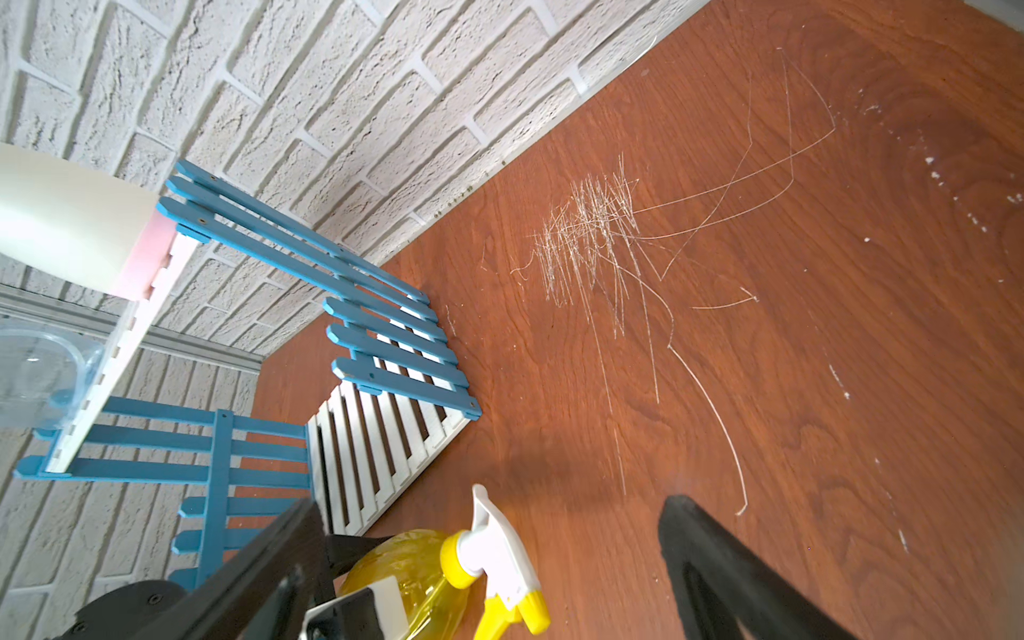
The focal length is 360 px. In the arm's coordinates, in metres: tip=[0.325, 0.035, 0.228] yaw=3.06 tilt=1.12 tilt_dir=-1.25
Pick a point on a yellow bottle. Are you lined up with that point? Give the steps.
Yellow bottle: at (409, 576)
Spot straight below the gripper: (699, 527)
Error right in the picture: about -0.188 m
Error up in the picture: about -0.032 m
Picture right, in the arm's axes = (cos(yaw), sin(yaw)) = (cos(3.06), sin(3.06)) = (-0.997, 0.082)
Picture up, in the arm's axes = (-sin(yaw), cos(yaw)) = (-0.082, -0.997)
Move = error right * picture right + error up * picture up = -0.188 * (-0.997, 0.082) + (-0.032) * (-0.082, -0.997) = (0.190, 0.016) m
Goal = tip + move = (0.325, 0.035) + (0.190, 0.016) = (0.515, 0.051) m
Length of the move = sqrt(0.190^2 + 0.016^2) = 0.191 m
Lined up (within 0.02 m)? 0.191 >= 0.02, so no
